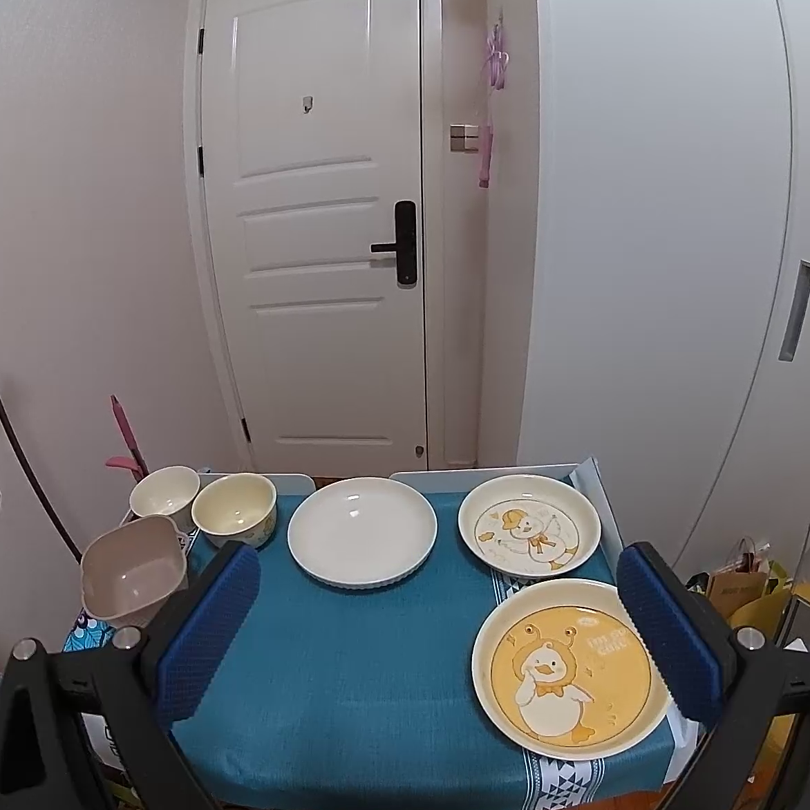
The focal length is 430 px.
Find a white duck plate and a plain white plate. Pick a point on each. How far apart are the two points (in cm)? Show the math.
White duck plate: pixel (530, 524), depth: about 51.9 cm
Plain white plate: pixel (363, 529), depth: about 51.0 cm
Gap in the image plane: about 21.0 cm
Depth gap = 51.9 - 51.0 = 0.9 cm
Total distance = sqrt(gap in the image plane^2 + depth gap^2) = sqrt(21.0^2 + 0.9^2) = 21.0 cm
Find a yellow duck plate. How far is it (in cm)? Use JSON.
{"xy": [573, 670], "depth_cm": 34.5}
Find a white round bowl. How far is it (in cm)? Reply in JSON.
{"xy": [164, 493], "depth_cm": 52.1}
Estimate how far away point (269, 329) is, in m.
1.401
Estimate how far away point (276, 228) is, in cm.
120.3
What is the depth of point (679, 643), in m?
0.069
